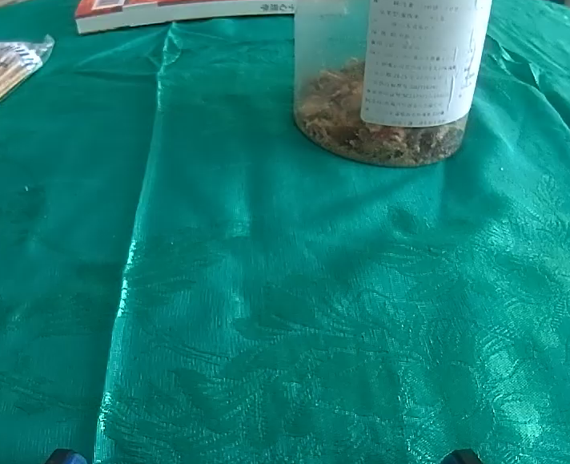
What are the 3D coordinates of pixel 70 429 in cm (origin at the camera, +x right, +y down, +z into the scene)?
(-5.7, 5.1, 11.4)

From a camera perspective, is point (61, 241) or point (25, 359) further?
point (61, 241)

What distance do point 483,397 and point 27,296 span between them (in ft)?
0.48

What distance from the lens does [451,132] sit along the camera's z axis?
20.2 cm

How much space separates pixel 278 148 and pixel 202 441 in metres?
0.13

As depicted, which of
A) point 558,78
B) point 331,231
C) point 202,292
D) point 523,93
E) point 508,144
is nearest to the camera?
point 202,292

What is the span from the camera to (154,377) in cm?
12.8

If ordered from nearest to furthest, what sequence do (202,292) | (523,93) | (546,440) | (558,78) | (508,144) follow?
(546,440)
(202,292)
(508,144)
(523,93)
(558,78)

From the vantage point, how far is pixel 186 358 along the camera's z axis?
13.3 cm

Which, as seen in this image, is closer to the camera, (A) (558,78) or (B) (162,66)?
(B) (162,66)

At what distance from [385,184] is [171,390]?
116 millimetres

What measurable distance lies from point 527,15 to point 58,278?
0.49 metres

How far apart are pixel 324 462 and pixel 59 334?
87 mm

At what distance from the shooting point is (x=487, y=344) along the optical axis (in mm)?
138

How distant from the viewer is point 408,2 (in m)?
0.16

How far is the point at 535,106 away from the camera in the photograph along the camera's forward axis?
260 mm

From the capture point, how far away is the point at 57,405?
120mm

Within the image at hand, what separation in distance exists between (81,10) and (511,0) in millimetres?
436

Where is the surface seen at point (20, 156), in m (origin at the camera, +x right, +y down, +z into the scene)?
(-0.126, -0.041, 0.214)

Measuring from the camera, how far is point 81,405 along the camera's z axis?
12.0cm

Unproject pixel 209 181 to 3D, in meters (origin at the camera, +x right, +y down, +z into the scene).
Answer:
(-0.030, -0.020, 0.194)

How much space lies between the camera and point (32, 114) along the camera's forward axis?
246 millimetres

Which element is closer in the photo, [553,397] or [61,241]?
[553,397]
